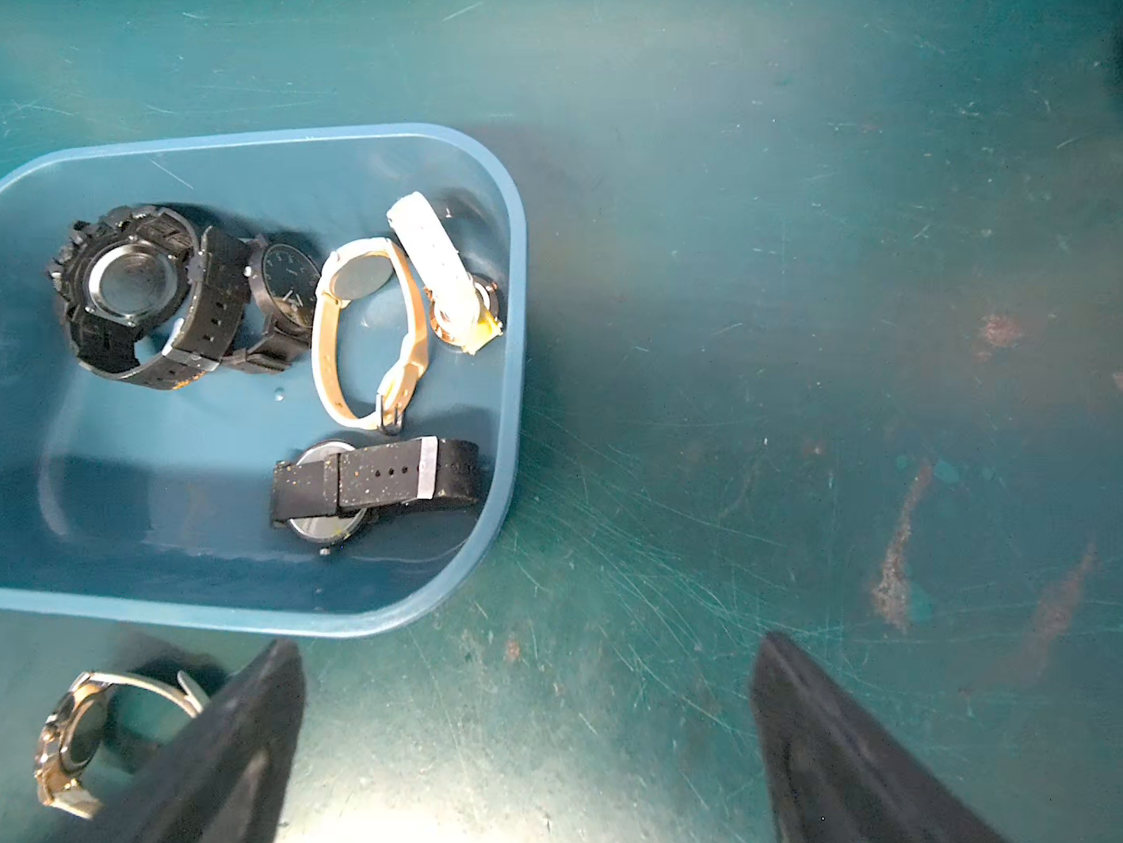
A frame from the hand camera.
the blue-grey storage box z-depth (centimeters) ... 24.2
the white-strapped watch seen at (364,263) z-depth (centimeters) ... 23.9
the black-strapped watch seen at (136,270) z-depth (centimeters) ... 24.1
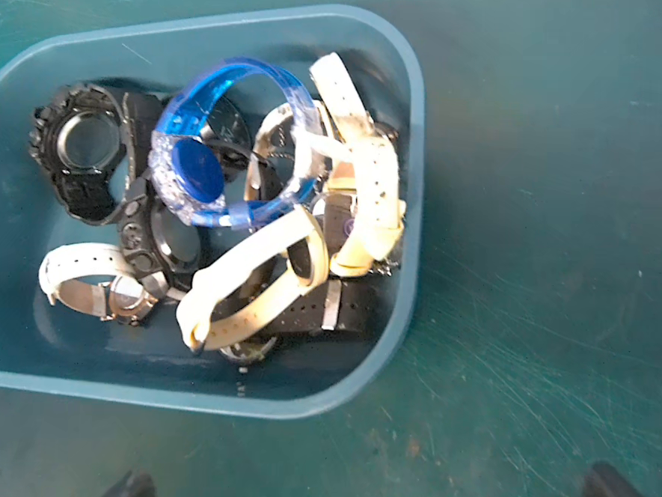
the watch seen at (98,118) z-depth (centimeters) ... 27.9
the cream strap seen at (218,281) z-depth (centimeters) ... 21.5
